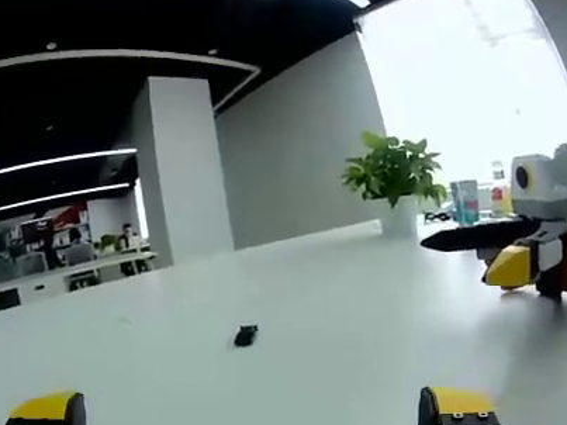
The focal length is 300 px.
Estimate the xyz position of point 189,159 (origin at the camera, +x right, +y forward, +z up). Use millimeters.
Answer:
(-885, 2735, 523)

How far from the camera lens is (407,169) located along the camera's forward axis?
3.047 feet

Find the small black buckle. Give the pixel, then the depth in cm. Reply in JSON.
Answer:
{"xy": [246, 335], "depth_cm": 29.4}

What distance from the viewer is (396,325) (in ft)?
0.912

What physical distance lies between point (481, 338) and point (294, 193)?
2.994 meters

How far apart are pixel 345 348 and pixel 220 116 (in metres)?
4.028

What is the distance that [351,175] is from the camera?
42.79 inches

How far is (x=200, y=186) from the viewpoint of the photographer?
2785mm

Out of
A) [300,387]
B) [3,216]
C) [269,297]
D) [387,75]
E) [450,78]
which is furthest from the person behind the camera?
[3,216]

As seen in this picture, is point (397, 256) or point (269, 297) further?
point (397, 256)

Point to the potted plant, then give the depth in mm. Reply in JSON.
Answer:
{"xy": [396, 178], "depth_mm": 923}

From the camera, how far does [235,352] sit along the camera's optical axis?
0.270m

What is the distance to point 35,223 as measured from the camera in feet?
11.201

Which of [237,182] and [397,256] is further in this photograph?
[237,182]

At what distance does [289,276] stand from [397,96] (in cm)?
235.0

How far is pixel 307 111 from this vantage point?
2927 millimetres

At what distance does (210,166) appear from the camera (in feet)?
9.401

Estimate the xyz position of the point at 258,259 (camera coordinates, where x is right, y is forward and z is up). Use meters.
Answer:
(-0.076, 0.890, -0.142)

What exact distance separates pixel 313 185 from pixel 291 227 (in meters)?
0.556
